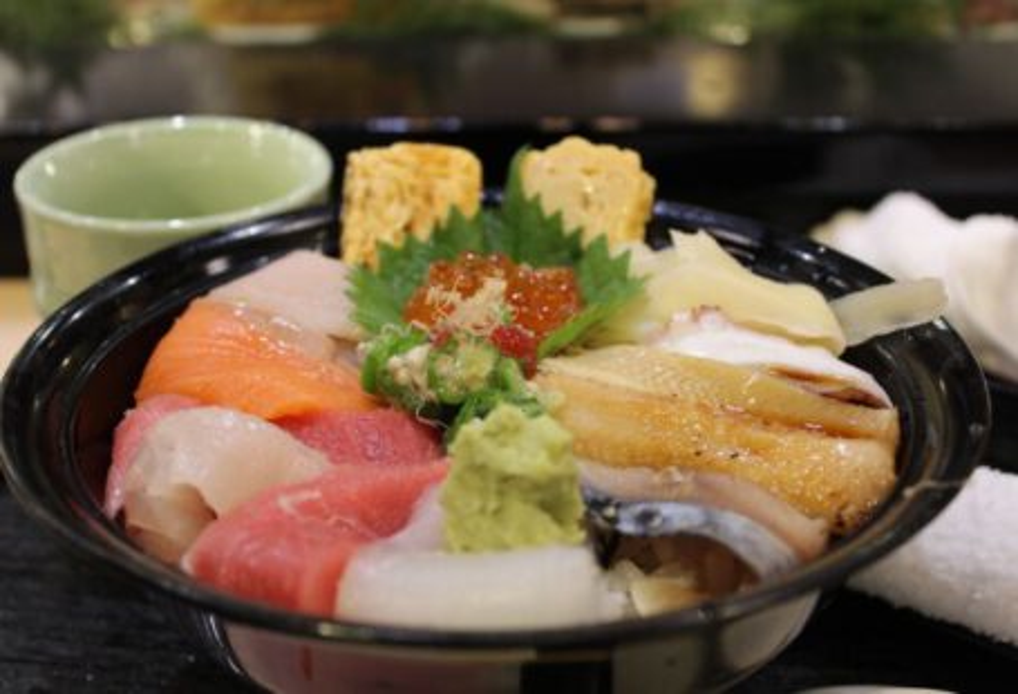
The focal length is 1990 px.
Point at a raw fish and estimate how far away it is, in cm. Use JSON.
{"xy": [477, 587], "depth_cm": 34.8}
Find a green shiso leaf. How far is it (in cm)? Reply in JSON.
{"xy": [511, 240], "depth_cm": 46.4}
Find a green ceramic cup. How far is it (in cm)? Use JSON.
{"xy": [155, 191], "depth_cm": 54.6}
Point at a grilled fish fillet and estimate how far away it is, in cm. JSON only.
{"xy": [728, 426], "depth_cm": 39.2}
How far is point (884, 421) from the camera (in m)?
0.397
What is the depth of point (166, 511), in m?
0.382
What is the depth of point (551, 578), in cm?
34.9
